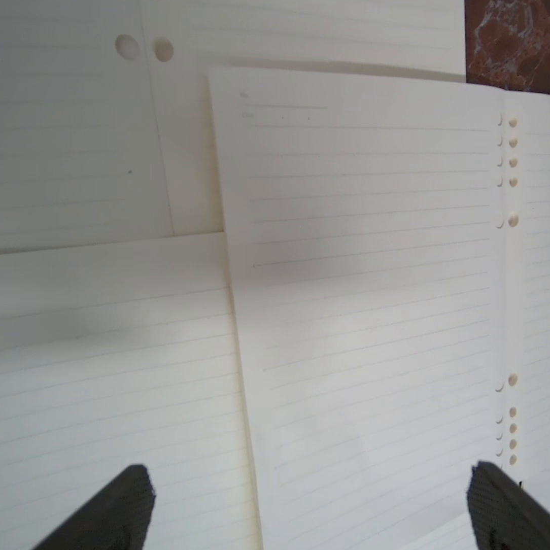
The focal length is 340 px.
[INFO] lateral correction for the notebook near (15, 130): Left 101 mm
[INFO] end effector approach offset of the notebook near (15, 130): 66 mm
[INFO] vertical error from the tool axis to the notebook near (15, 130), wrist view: Up 81 mm
